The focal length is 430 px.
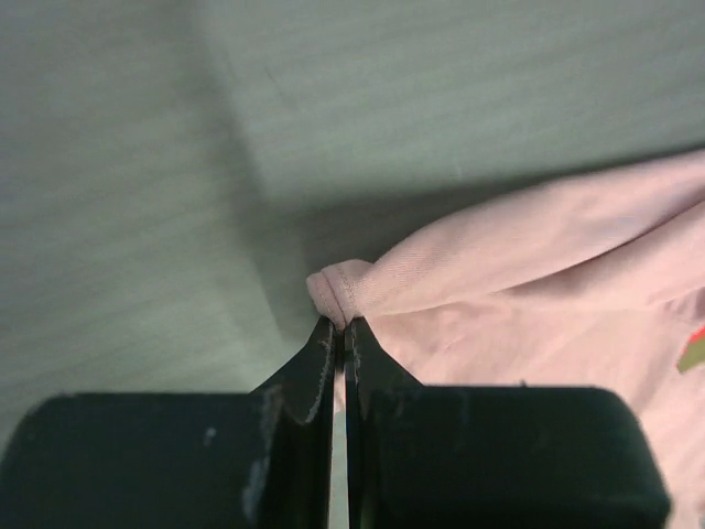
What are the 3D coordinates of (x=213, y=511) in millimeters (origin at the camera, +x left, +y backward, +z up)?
(9, -28, -16)

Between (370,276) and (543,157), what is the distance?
0.359 ft

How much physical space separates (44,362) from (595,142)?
269mm

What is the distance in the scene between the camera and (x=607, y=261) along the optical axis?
21.3 cm

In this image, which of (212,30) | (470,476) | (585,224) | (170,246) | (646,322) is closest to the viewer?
(470,476)

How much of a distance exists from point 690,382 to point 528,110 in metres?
0.206

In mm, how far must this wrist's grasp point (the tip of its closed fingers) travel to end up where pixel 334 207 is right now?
58

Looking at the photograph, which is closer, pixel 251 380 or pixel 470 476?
pixel 470 476

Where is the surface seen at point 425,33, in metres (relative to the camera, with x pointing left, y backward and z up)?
(-0.029, -0.173, 0.094)

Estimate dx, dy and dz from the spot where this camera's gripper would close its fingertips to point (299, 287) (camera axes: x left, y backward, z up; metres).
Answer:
(0.021, -0.047, 0.009)

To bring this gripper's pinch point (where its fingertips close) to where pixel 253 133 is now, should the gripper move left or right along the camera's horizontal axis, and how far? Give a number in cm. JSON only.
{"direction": "left", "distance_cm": 3.6}

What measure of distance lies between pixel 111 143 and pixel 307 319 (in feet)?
0.351

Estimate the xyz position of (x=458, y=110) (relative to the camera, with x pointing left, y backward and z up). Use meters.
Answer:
(-0.046, -0.187, 0.068)

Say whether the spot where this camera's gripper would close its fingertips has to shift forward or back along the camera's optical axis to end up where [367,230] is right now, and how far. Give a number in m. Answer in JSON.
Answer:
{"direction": "forward", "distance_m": 0.046}

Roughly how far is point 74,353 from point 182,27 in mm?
137

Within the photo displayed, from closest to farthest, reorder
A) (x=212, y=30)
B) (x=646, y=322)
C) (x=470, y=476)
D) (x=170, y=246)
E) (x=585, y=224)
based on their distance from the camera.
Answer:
(x=470, y=476) < (x=212, y=30) < (x=170, y=246) < (x=585, y=224) < (x=646, y=322)

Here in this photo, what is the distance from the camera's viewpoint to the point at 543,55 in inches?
7.41

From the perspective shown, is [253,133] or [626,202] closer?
[253,133]

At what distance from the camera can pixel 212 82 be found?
15.9cm

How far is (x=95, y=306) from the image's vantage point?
176mm

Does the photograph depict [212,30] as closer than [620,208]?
Yes

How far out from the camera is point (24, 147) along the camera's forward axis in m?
0.151

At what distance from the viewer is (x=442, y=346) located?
20.7 centimetres

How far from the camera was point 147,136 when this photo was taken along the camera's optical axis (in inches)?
6.27

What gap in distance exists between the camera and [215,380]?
0.202 metres

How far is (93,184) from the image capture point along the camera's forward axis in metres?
0.160

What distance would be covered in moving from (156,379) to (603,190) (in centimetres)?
22.5
